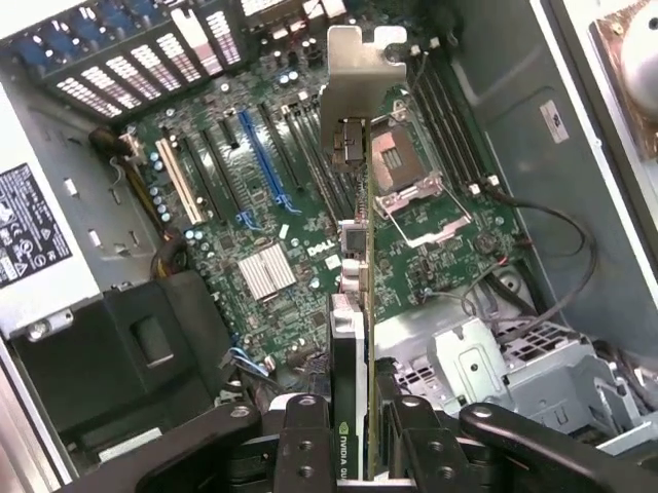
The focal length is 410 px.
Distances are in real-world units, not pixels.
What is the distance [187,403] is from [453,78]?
37.4cm

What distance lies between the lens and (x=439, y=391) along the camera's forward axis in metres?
0.348

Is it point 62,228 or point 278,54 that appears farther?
point 278,54

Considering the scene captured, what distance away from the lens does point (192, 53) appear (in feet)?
1.105

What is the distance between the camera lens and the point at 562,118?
28.4cm

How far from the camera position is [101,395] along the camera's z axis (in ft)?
0.831

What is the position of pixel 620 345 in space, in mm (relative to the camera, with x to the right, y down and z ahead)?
(243, 78, 332)

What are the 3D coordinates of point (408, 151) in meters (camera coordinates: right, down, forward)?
(0.079, -0.098, 0.398)

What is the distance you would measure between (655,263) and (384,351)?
0.793ft

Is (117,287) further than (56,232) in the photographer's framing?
Yes

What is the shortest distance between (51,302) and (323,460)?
24.5cm

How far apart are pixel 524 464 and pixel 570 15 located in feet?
0.901

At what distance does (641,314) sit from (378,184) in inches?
9.25

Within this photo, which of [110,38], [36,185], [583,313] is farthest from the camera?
[583,313]

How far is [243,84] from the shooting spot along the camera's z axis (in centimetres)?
39.4

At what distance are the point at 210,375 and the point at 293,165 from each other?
0.682ft

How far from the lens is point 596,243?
0.307 m

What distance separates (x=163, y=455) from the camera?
0.267ft

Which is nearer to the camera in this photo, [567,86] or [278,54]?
[567,86]

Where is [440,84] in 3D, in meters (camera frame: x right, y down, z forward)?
(0.111, -0.165, 0.397)

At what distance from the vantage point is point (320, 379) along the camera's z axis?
0.134 meters

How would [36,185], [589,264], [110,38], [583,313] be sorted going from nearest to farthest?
1. [36,185]
2. [110,38]
3. [589,264]
4. [583,313]

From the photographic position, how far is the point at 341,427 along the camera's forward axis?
133 millimetres
